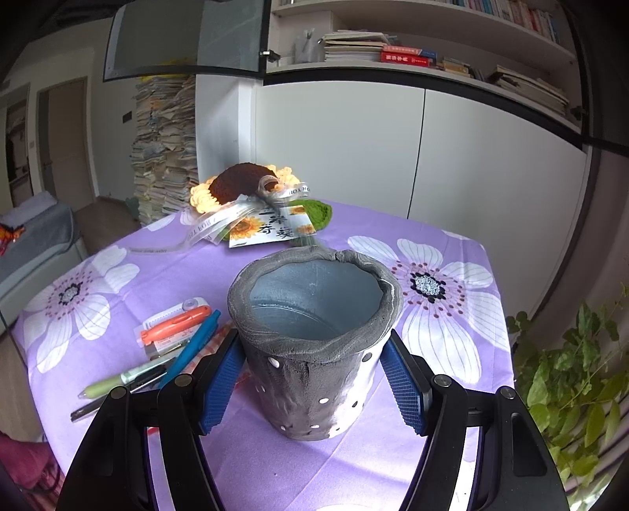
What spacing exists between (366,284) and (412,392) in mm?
54

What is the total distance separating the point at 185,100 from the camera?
76.7 centimetres

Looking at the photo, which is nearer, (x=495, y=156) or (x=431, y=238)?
(x=431, y=238)

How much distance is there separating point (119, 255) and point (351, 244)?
357 millimetres

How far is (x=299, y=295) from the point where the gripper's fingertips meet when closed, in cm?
2.4

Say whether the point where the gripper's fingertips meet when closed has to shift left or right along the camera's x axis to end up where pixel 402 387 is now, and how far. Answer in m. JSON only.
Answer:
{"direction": "right", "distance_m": 0.034}

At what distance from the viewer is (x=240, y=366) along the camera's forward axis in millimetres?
104

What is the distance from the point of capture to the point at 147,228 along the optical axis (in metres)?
0.372

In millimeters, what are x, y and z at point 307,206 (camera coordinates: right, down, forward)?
(-9, -102, 389)

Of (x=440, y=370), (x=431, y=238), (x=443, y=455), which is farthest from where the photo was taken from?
(x=431, y=238)

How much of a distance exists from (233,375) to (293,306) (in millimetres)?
56

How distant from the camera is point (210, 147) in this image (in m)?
0.729

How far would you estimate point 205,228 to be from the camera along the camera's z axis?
29.1 centimetres

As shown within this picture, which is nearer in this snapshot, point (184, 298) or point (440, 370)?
point (440, 370)

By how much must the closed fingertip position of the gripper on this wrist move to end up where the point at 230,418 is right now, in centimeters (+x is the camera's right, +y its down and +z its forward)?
(-5.5, 6.2, 0.3)

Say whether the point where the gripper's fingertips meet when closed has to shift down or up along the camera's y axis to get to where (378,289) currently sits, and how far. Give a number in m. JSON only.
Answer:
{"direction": "up", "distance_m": 0.028}

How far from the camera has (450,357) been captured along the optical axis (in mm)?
179

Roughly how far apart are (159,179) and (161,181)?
0.031 meters

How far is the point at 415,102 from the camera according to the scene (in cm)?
46.4

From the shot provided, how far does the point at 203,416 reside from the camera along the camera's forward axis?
63 millimetres

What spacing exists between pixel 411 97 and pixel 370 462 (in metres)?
0.686

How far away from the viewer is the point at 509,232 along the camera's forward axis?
0.504 m

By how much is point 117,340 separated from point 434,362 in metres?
0.290

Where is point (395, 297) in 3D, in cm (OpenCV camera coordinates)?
(3.2, 1.1, 9.0)

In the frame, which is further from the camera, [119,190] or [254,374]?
[119,190]

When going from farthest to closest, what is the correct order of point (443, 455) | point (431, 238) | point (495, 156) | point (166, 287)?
point (495, 156)
point (431, 238)
point (166, 287)
point (443, 455)

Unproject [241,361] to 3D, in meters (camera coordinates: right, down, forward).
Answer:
(-0.034, 0.043, 0.105)
